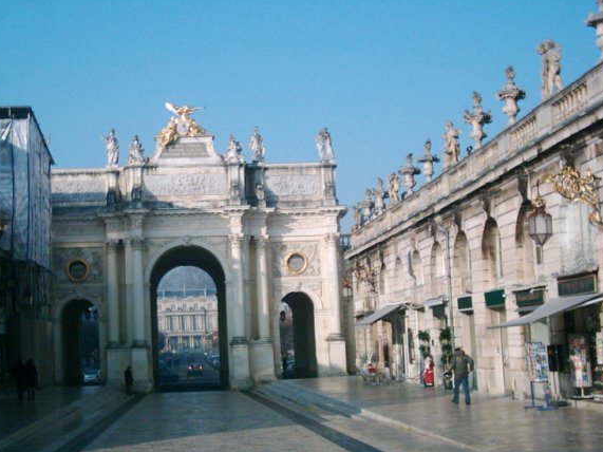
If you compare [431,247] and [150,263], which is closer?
[431,247]

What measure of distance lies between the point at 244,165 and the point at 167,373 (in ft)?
79.7

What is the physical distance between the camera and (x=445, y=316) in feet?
116

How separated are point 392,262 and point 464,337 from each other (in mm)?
12576

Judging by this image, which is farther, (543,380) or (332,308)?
(332,308)

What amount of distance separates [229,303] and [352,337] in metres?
8.00

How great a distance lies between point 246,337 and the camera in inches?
2203

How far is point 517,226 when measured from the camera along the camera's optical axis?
90.1ft

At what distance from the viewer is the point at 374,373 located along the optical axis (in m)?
42.9

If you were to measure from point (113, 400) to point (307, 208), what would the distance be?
18577mm

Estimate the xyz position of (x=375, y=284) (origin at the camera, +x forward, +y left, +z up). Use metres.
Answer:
(49.09, -3.27, -2.59)

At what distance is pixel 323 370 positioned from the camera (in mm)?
56555

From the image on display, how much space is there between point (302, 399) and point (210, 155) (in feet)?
72.8

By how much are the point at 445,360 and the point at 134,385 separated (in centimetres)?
2292

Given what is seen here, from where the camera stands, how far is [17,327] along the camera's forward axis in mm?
47189

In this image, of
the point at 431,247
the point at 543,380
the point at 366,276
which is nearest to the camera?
the point at 543,380

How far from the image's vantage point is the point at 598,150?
2181 centimetres

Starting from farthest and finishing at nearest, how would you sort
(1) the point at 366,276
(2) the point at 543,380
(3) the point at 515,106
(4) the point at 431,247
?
(1) the point at 366,276, (4) the point at 431,247, (3) the point at 515,106, (2) the point at 543,380

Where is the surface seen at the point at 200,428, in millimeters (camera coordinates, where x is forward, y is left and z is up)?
(24473, 2224, -4438)

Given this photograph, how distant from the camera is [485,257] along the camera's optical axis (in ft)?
101

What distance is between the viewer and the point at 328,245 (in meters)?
57.6

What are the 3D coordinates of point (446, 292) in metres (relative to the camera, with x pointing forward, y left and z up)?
(35.06, -4.57, -2.08)
